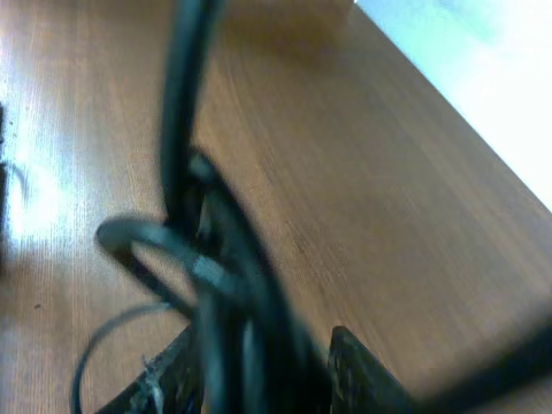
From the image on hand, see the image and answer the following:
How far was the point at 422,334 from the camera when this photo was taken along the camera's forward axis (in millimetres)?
403

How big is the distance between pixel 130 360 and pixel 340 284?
0.228 m

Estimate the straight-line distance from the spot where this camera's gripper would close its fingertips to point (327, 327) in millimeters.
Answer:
310

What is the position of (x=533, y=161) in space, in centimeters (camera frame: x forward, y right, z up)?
(59.3, 40.8, 7.2)

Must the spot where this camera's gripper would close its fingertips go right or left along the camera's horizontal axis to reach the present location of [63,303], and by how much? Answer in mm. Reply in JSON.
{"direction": "left", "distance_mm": 199}

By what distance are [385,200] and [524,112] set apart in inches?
11.41

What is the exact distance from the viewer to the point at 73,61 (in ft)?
1.892

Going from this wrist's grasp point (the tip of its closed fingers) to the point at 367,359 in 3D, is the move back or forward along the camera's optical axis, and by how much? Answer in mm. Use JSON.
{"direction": "back", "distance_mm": 22}

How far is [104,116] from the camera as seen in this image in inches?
20.23

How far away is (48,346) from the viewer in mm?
322

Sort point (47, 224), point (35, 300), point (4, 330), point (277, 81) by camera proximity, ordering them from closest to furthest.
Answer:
point (4, 330), point (35, 300), point (47, 224), point (277, 81)

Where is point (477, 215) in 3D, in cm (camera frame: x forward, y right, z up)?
(54.0, 29.1, -1.3)

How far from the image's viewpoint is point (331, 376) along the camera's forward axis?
0.089 meters

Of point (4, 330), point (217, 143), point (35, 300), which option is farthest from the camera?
point (217, 143)

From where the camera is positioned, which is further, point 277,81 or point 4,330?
point 277,81

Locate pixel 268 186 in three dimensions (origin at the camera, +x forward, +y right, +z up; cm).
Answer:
(49.2, -1.0, 2.6)

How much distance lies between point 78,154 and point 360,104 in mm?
458

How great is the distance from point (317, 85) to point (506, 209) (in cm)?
36.7

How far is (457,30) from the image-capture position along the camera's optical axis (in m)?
0.686

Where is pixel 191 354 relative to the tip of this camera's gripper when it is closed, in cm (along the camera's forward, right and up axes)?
(-1.7, -1.6, 0.4)

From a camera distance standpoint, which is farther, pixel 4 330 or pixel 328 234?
pixel 328 234

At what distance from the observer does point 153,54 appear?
629 mm

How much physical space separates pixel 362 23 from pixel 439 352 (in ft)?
2.505

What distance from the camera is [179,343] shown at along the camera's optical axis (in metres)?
0.078

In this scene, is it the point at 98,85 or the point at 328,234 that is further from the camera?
the point at 98,85

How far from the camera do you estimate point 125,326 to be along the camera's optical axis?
13.63 inches

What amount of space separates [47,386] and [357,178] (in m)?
0.428
